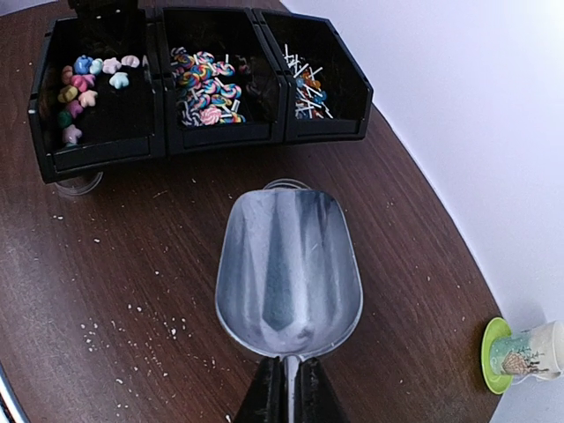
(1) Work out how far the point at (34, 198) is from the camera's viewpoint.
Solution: 0.246 metres
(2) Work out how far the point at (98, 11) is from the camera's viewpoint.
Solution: 0.212 metres
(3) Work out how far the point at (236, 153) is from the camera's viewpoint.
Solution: 0.382 metres
